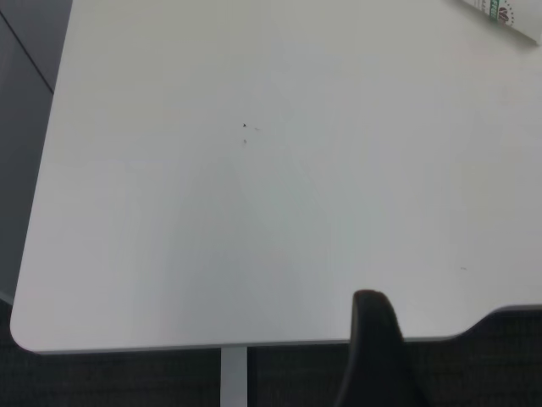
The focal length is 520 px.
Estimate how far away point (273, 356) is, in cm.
125.5
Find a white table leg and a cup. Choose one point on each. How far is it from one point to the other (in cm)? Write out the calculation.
White table leg: at (234, 378), depth ~ 122.8 cm
Cup: at (504, 15), depth ~ 62.0 cm
Difference across the image ~ 72.9 cm
Depth difference = 122.8 - 62.0 = 60.8 cm
Straight-line distance = sqrt(difference across the image**2 + depth difference**2) = sqrt(72.9**2 + 60.8**2) = 94.9 cm
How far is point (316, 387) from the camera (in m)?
1.221
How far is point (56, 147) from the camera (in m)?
0.599
